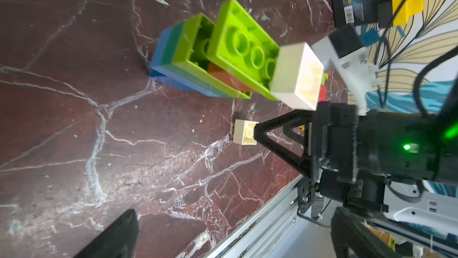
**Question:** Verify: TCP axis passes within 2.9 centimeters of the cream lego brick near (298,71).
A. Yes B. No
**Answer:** B. No

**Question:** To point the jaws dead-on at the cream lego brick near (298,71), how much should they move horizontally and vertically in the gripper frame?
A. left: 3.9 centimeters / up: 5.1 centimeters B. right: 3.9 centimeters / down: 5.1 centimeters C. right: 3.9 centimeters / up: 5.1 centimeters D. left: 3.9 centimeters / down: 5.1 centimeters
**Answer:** C. right: 3.9 centimeters / up: 5.1 centimeters

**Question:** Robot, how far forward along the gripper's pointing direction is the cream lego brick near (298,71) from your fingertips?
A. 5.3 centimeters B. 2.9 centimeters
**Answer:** A. 5.3 centimeters

